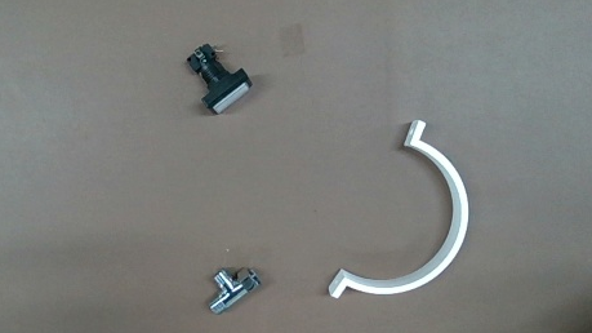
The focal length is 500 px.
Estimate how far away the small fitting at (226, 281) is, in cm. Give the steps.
True span ≈ 3.6 cm
Edges: (219, 271), (239, 299)
Span in the image = sqrt((239 - 219)^2 + (299 - 271)^2) = 34 px
Depth = focal length * true span / span in the image = 500 * 3.6 / 34 = 52.9 cm
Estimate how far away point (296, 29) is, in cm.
49.7
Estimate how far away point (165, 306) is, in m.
0.544
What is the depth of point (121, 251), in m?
0.540
